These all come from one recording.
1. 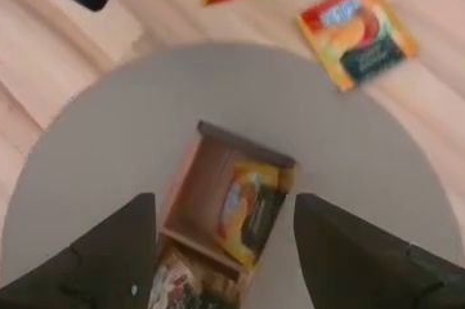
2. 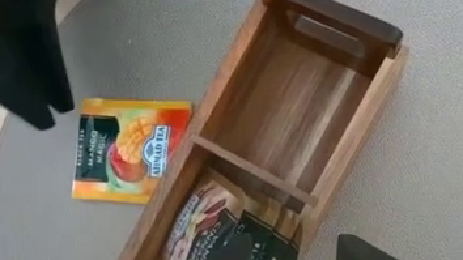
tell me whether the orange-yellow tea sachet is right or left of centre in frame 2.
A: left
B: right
A
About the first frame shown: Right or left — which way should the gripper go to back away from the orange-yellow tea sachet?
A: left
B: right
A
